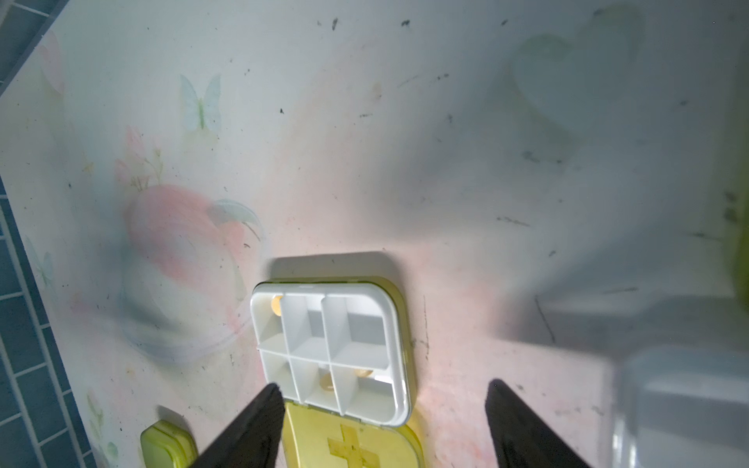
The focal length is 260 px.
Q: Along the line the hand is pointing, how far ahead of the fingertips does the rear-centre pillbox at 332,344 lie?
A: Close to 3.9 cm.
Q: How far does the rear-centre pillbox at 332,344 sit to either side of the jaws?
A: Probably 2.4 cm left.
